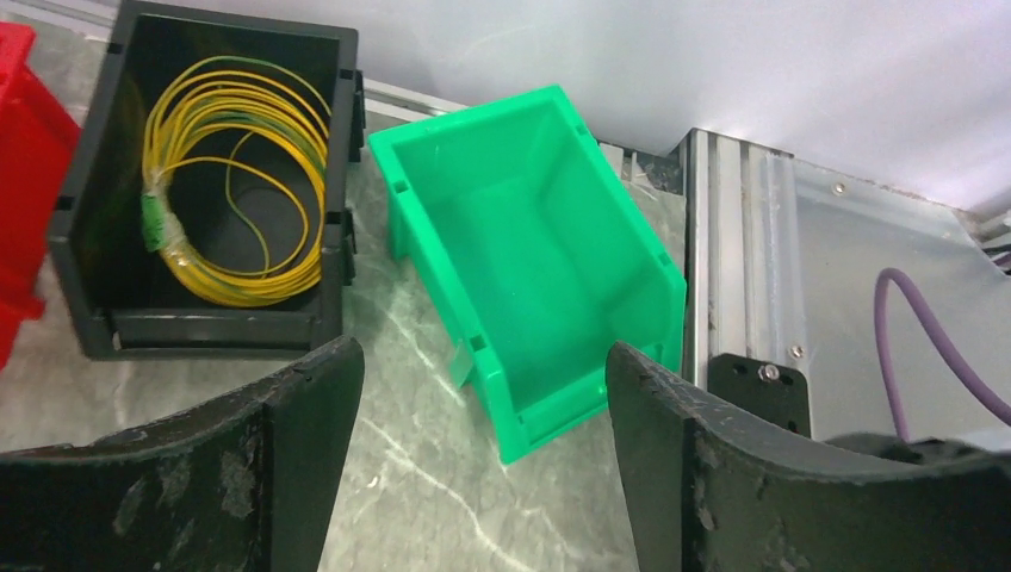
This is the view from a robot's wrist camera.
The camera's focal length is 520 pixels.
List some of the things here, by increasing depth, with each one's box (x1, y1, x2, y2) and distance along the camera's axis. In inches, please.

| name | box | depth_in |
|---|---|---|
| black plastic bin | [49, 0, 364, 359] | 10.2 |
| yellow cable coil | [142, 56, 329, 307] | 11.5 |
| green plastic bin | [370, 86, 686, 462] | 13.7 |

